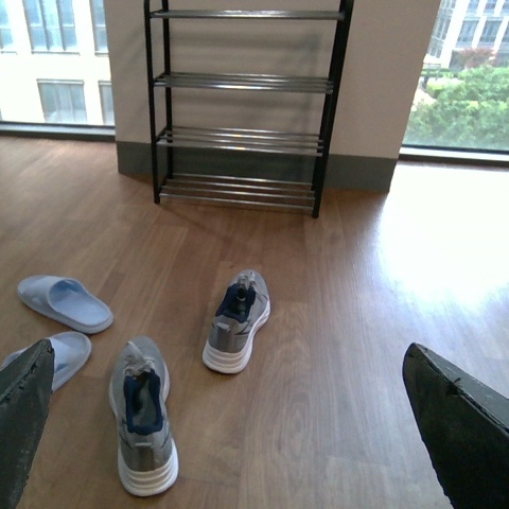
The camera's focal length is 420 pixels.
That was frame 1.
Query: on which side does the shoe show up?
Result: left
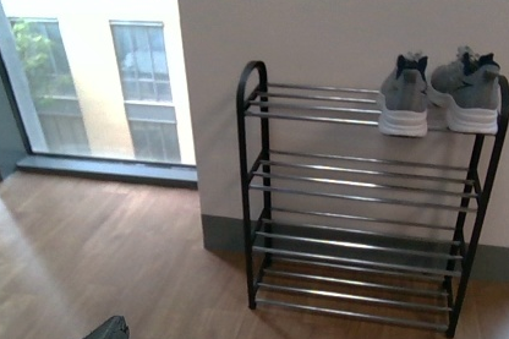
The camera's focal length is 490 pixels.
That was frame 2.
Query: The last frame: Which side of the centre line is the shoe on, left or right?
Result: right
